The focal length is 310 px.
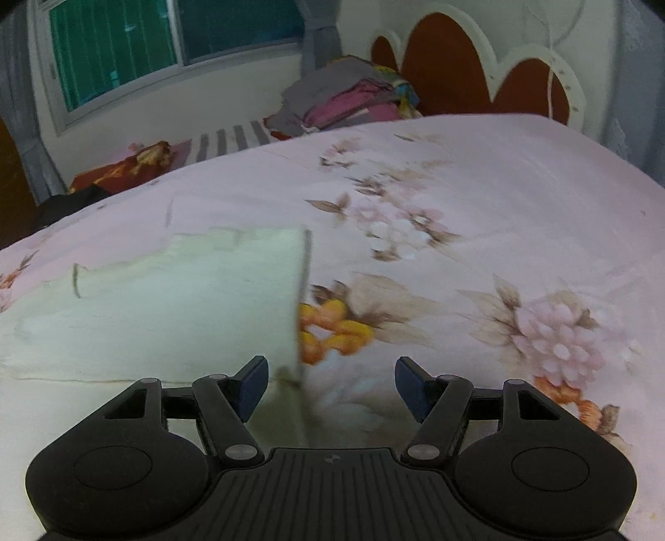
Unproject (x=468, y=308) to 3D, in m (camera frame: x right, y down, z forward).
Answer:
(0.103, 0.015, 0.219)

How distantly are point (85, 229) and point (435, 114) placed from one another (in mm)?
1358

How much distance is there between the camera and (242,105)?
1.540m

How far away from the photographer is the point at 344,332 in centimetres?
21.4

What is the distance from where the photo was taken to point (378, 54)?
1.408 metres

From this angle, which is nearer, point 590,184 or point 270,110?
point 590,184

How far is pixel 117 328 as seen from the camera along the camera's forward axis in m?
0.217

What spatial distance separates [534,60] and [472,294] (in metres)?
0.964

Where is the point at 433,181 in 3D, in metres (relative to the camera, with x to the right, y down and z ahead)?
(0.125, -0.133, 0.354)

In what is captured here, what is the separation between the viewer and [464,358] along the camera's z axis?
0.619 ft

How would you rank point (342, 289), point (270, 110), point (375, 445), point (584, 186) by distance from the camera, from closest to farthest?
point (375, 445) → point (342, 289) → point (584, 186) → point (270, 110)

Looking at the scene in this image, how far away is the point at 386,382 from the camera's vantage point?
0.603 feet

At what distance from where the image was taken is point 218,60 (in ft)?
4.362

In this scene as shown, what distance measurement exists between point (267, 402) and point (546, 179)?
18.00 inches

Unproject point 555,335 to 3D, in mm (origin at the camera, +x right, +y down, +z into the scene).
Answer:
(169, 35, 190)

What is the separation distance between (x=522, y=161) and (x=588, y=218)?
0.156 meters

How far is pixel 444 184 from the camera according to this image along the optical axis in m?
0.348

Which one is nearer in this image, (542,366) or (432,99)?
(542,366)

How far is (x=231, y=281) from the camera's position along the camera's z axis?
24.6cm

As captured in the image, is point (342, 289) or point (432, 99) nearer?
point (342, 289)

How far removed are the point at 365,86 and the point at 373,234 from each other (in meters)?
1.159

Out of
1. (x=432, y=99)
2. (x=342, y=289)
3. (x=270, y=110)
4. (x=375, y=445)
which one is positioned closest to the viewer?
(x=375, y=445)

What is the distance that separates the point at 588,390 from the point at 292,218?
1.024 feet
